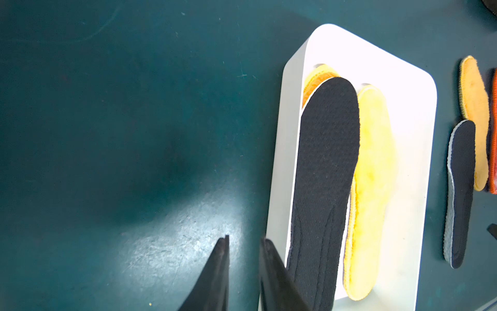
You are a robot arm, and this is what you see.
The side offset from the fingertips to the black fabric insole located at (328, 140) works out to 0.079 m right.
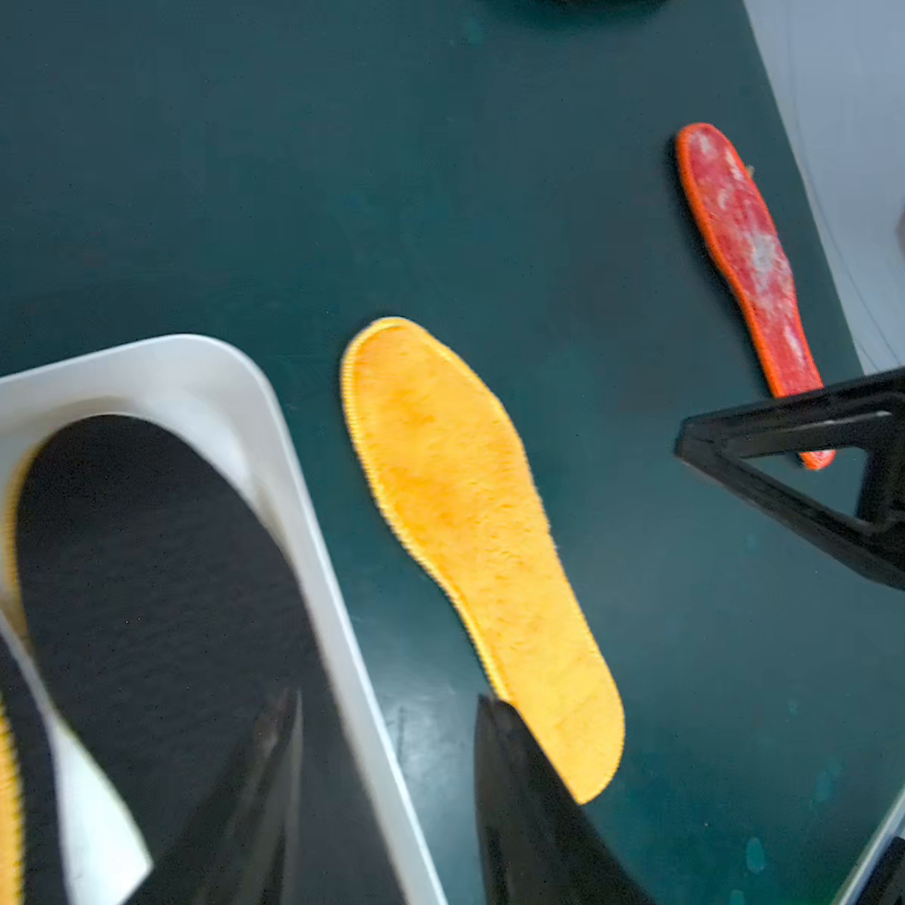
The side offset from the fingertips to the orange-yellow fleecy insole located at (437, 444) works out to 0.020 m right.
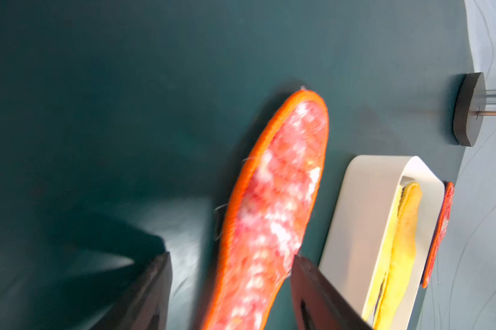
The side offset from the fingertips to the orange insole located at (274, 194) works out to 0.023 m right.
